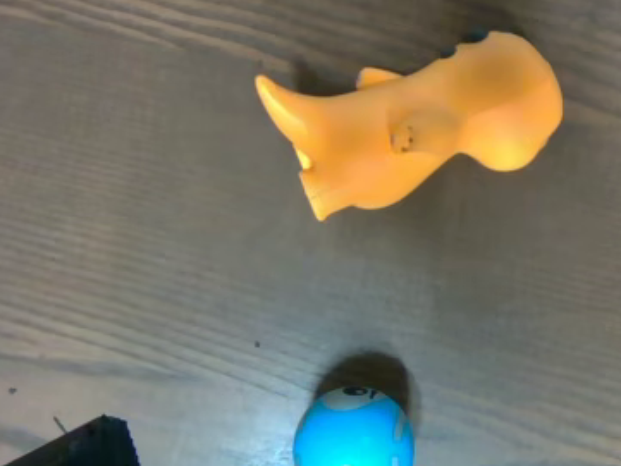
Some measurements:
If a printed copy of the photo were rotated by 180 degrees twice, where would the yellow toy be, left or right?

right

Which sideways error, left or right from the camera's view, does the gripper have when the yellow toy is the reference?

left

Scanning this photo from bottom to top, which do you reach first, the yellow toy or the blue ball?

the blue ball

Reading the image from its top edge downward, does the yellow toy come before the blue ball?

yes

